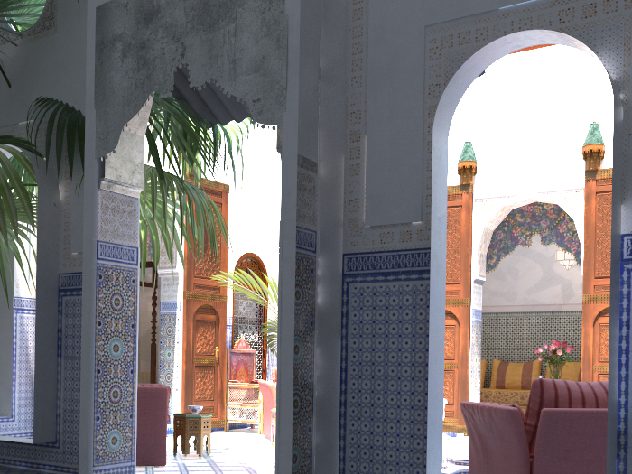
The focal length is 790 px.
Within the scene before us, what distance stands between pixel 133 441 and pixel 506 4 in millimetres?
2613

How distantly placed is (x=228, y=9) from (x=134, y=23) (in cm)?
58

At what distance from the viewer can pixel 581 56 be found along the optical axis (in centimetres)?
774

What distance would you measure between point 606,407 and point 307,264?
4.90 ft

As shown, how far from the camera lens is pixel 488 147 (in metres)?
8.09

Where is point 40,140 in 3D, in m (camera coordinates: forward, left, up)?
(4.59, 1.56, 0.54)

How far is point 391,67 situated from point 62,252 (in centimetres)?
211

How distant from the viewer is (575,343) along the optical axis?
377 inches

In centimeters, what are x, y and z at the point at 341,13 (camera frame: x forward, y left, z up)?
(360, -11, 94)

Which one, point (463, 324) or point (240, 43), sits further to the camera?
point (463, 324)

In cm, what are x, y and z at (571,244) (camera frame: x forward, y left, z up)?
(778, -246, -8)

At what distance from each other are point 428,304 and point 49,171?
240 cm

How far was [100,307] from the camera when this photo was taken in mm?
3812

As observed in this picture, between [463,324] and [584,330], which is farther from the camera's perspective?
[463,324]

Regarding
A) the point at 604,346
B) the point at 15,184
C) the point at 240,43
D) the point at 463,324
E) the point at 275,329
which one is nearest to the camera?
the point at 240,43

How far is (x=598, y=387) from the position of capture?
3571 mm

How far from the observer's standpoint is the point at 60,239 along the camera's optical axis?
440 centimetres

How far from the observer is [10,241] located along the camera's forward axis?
5851 mm

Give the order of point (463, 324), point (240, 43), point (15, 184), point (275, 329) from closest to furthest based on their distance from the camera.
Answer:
point (240, 43), point (15, 184), point (463, 324), point (275, 329)

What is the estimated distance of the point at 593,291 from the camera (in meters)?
7.26

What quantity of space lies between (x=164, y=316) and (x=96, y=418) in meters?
4.04

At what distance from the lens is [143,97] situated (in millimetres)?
3770

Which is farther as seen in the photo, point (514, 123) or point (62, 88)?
point (514, 123)
